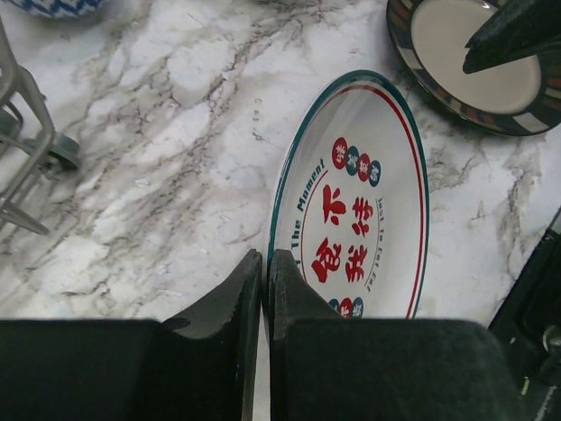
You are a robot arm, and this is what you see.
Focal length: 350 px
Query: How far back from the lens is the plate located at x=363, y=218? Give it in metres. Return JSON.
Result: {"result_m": 0.237}
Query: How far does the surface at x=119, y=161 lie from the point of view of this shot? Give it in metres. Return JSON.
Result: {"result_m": 0.268}
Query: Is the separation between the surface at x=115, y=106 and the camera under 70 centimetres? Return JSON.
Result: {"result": true}
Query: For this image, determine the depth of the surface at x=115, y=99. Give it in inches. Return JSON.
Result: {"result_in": 11.2}
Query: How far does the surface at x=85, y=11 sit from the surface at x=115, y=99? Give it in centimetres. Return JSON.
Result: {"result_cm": 6.8}
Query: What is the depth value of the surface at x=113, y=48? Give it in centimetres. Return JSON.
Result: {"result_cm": 29.9}
